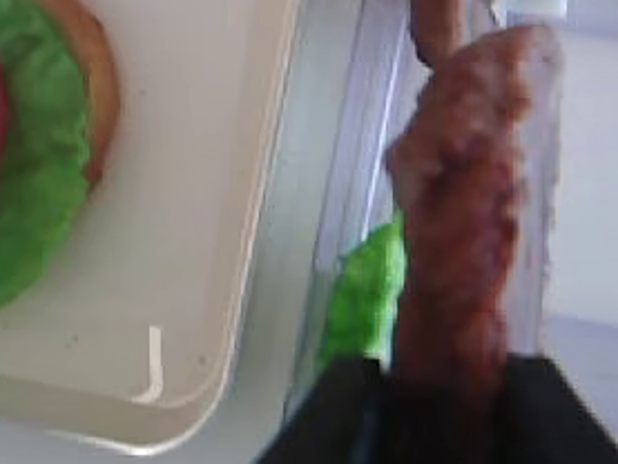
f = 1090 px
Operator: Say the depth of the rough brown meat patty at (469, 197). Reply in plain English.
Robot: Around 10.9 cm.
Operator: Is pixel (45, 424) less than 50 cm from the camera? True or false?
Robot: True
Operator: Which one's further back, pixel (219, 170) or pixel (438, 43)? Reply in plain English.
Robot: Pixel (219, 170), it's more distant.
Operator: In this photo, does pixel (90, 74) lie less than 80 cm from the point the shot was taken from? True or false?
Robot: True
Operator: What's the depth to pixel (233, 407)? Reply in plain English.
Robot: It's 36.5 cm away.
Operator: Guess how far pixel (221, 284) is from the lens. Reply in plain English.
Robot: The depth is 36.8 cm.
